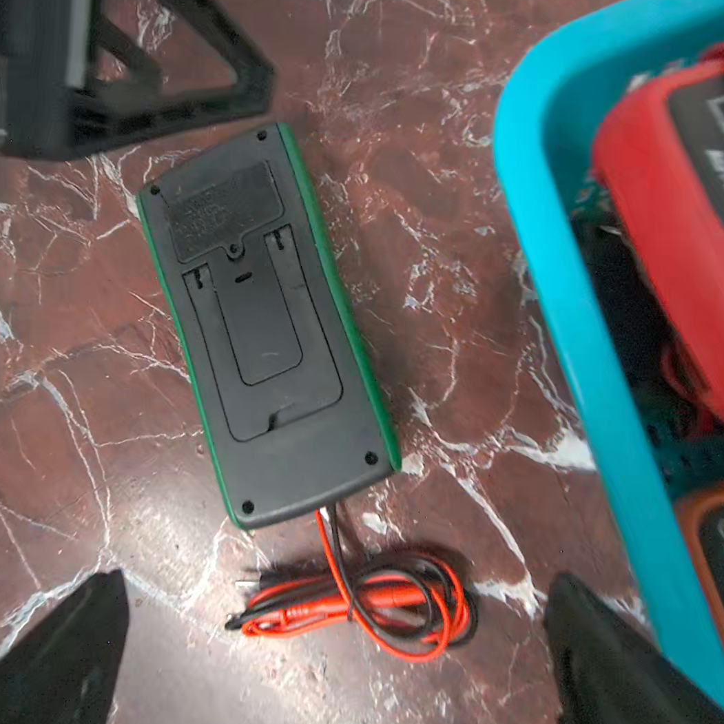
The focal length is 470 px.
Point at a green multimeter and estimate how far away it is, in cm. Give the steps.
Position in the image: (295, 419)
Opposite edges: (204, 151), (323, 506)
Size in pixels = sqrt((323 - 204)**2 + (506 - 151)**2) = 374 px
Physical size ~ 16.5 cm
Depth = focal length * physical size / size in pixels = 470 * 16.5 / 374 = 20.7 cm
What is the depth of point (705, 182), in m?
0.106
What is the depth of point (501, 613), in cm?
21.4
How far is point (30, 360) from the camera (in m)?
0.266
